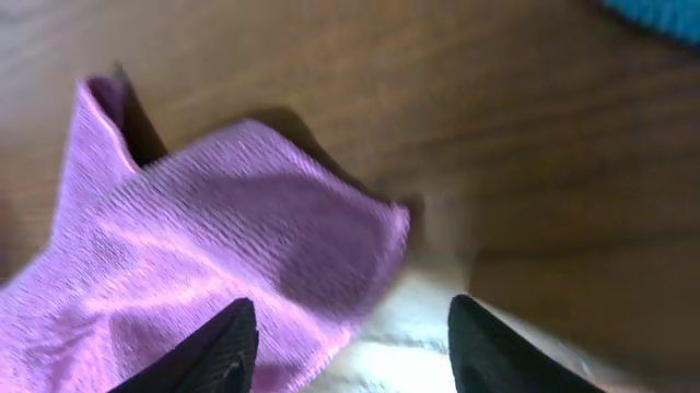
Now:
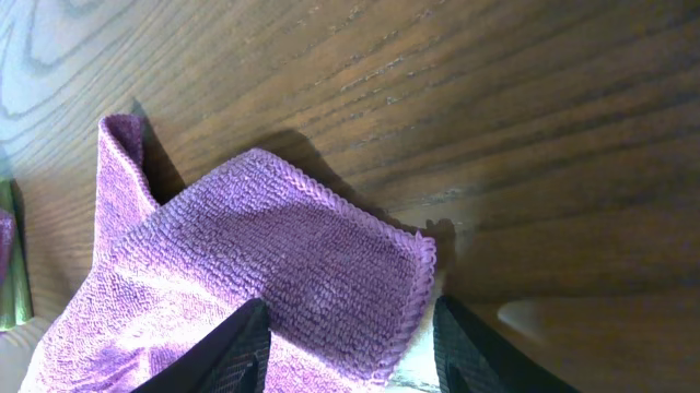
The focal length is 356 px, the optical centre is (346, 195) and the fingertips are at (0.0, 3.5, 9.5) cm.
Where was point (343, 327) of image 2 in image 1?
[325, 279]
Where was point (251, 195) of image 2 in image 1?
[245, 163]
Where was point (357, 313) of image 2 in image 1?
[338, 268]
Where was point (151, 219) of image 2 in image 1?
[143, 177]
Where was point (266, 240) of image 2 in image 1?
[258, 202]
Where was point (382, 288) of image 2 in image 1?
[361, 249]
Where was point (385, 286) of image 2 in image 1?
[364, 247]
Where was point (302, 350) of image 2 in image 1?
[287, 300]
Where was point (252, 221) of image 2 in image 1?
[245, 185]
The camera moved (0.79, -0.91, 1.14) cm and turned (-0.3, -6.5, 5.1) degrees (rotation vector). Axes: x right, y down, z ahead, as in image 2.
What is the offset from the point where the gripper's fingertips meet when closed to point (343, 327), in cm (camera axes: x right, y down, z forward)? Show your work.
Same point in image 1: (325, 279)
Lens distortion: small
Corrected for the turn = (325, 279) rotated by (0.3, 6.5, -5.1) degrees = (373, 277)
Disparity in y = 277 − 327 = -50 px
Pixels from centre = 277 − 195 = 82 px
Depth = (focal length × move down − pixels from centre × move ahead) / disparity = (356 × (-0.91) − 82 × 1.14) / (-50) = (-323.96 − 93.48) / (-50) = -417.44 / (-50) = 8.3 cm
Right of the camera = (x − centre x) × depth / focal length = (343 − 346) × 8.3 / 356 = -0.1 cm
Down from the camera = (y − centre y) × depth / focal length = (327 − 195) × 8.3 / 356 = 3.1 cm
Offset = (right, down, depth) − fingertips = (-0.1, 3.1, 8.3) − (0.0, 3.5, 9.5) = (-0.1, -0.4, -1.2) cm
Would the fingertips close on that exact spot? yes
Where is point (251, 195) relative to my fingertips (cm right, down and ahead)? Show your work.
Same point in image 1: (245, 163)
Lens distortion: small
Corrected for the turn = (245, 163) rotated by (0.3, 6.5, -5.1) degrees = (285, 169)
Disparity in x = 285 − 251 = 34 px
Pixels from centre = 285 − 346 = -61 px
Depth = (focal length × move right − pixels from centre × move ahead) / disparity = (356 × 0.79 − (-61) × 1.14) / 34 = (281.24 − (-69.54)) / 34 = 350.78 / 34 = 10.3 cm
Right of the camera = (x − centre x) × depth / focal length = (251 − 346) × 10.3 / 356 = -2.7 cm
Down from the camera = (y − centre y) × depth / focal length = (195 − 195) × 10.3 / 356 = 0.0 cm
Offset = (right, down, depth) − fingertips = (-2.7, 0.0, 10.3) − (0.0, 3.5, 9.5) = (-2.7, -3.5, 0.8) cm
Would the fingertips close on that exact spot? no
